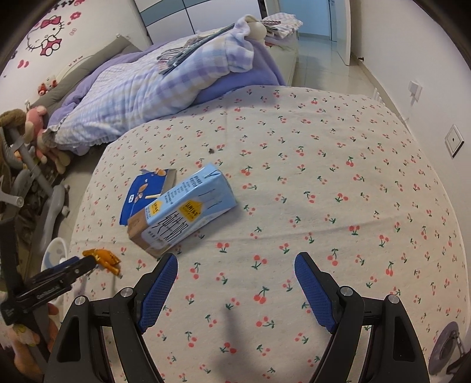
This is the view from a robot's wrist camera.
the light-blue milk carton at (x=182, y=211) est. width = 5.4 centimeters
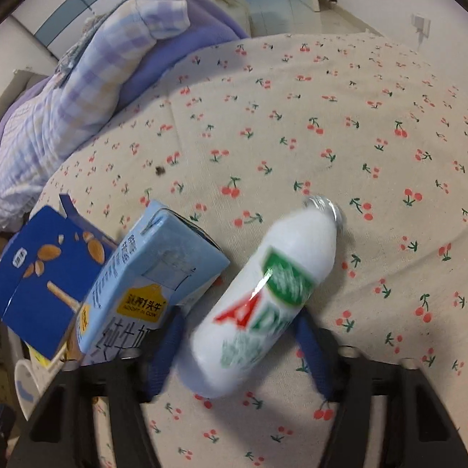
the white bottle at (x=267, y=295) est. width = 3.3 centimeters
